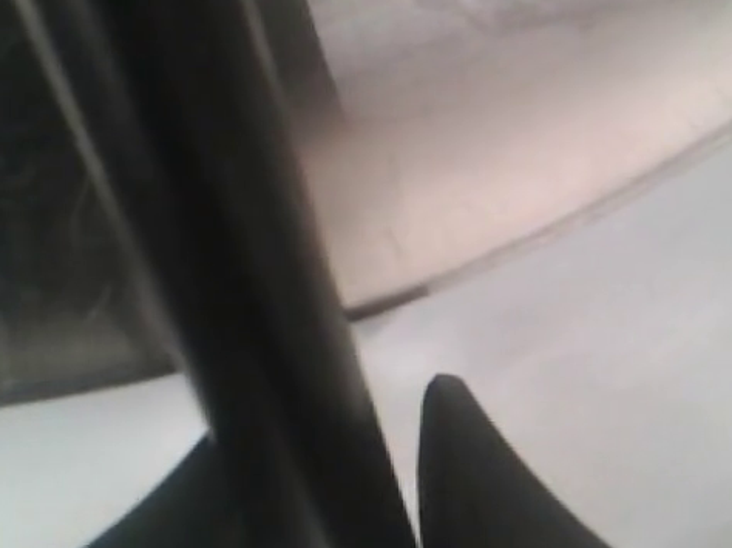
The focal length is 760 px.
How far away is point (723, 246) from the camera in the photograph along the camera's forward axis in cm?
16.7

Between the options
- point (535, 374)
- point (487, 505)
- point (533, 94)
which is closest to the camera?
point (487, 505)

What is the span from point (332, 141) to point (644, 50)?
5.4cm

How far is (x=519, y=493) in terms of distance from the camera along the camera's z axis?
83 millimetres

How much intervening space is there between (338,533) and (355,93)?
2.39 inches

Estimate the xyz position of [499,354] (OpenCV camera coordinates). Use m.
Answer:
(0.028, 0.017, 0.162)

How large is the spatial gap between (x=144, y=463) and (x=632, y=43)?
0.112 meters

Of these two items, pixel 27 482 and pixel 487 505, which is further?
pixel 27 482

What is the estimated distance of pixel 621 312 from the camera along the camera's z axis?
16.9 cm

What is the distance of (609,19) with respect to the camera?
0.387ft

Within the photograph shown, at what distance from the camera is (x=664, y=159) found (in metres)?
0.143

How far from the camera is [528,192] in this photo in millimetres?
135

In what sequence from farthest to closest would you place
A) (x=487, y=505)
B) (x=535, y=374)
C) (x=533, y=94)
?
1. (x=535, y=374)
2. (x=533, y=94)
3. (x=487, y=505)

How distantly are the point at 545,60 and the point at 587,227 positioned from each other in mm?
40

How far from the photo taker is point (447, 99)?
11.6cm

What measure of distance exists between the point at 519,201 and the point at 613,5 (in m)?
0.035

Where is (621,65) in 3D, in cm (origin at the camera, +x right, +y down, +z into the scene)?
(4.2, -3.4, 12.5)

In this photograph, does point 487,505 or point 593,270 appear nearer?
point 487,505

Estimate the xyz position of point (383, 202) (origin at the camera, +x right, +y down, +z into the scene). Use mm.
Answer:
(3, -12, 124)

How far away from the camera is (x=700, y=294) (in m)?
0.176

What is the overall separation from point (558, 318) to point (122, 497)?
94 mm

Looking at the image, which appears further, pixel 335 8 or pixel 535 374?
pixel 535 374

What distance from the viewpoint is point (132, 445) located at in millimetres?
138
